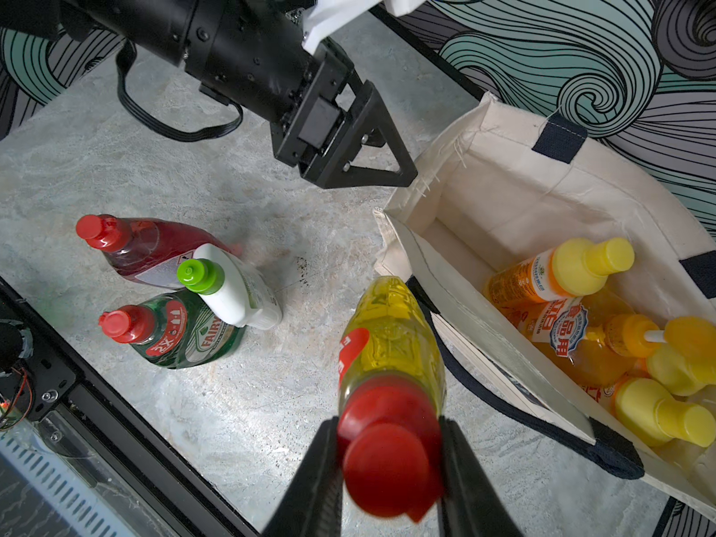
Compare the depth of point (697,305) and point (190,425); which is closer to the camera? point (697,305)
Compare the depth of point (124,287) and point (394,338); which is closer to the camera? point (394,338)
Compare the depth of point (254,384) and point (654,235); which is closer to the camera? point (654,235)
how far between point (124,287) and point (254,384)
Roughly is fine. 238 mm
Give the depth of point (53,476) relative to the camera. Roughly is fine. 432 mm
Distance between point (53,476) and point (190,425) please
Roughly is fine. 167 mm
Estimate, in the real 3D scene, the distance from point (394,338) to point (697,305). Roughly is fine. 330 mm
